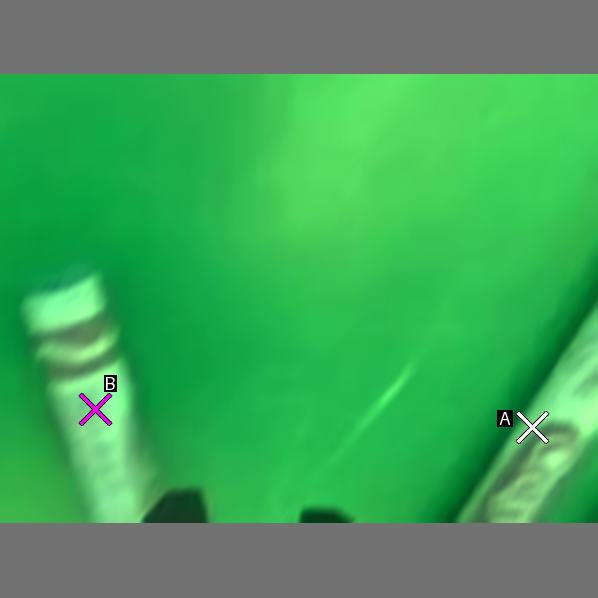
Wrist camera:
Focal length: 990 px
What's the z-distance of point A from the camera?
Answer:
5.1 inches
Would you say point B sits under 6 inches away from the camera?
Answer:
Yes
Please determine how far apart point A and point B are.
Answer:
2.2 inches
